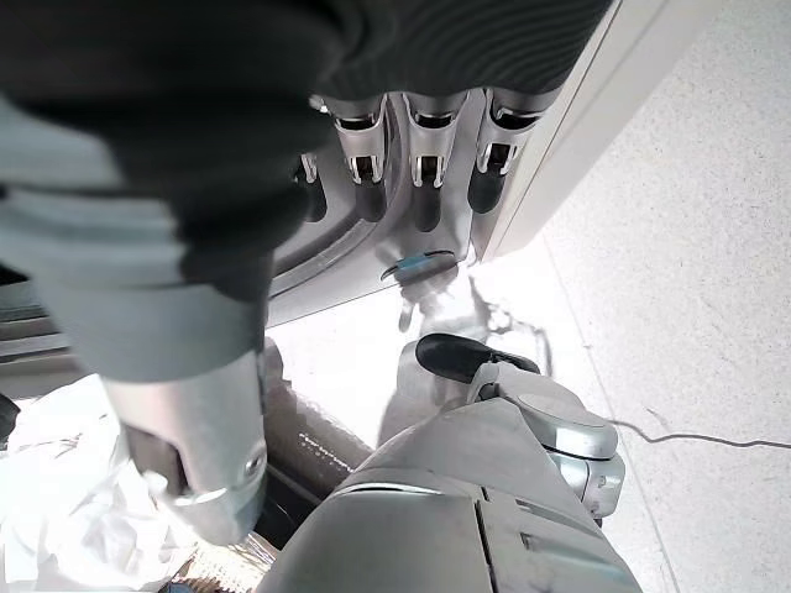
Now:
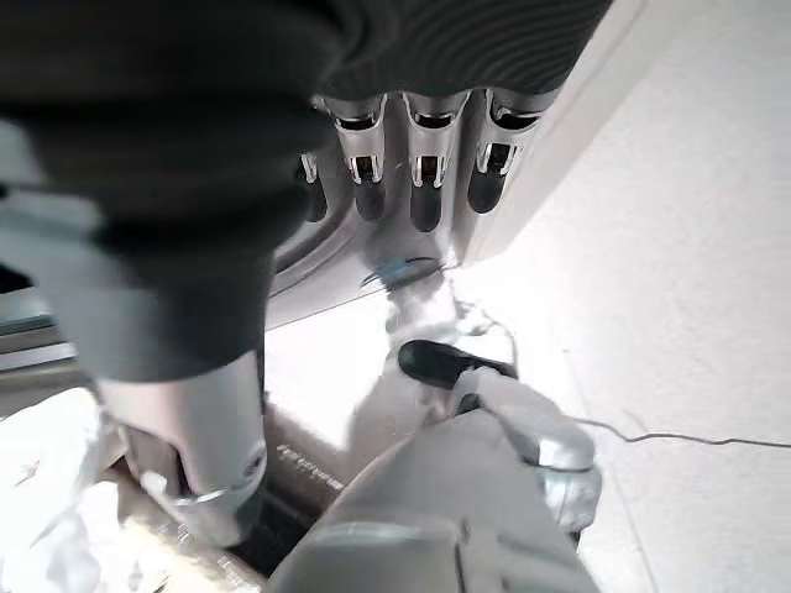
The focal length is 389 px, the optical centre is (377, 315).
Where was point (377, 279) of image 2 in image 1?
[396, 273]
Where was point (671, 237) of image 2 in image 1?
[698, 234]
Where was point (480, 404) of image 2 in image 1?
[499, 393]
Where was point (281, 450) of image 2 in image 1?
[302, 437]
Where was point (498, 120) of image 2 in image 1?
on the gripper
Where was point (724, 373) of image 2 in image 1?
[752, 373]
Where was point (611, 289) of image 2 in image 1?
[635, 286]
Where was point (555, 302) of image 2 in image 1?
[577, 297]
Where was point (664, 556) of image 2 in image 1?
[686, 558]
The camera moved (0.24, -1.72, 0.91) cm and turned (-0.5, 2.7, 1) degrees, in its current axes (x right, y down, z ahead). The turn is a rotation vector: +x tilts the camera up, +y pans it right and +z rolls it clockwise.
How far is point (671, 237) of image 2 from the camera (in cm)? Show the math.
Same point in image 1: (698, 234)
Lens distortion: small
Corrected for the turn = (698, 234) rotated by (0.5, -2.7, -1) degrees = (667, 228)
Shift in y = 228 − 237 = -9 px, too small to triangulate
Estimated depth ≈ 60.4 cm
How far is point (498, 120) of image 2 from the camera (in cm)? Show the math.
Same point in image 1: it moves with the camera, so can't triangulate
Estimated depth ≈ 11.5 cm
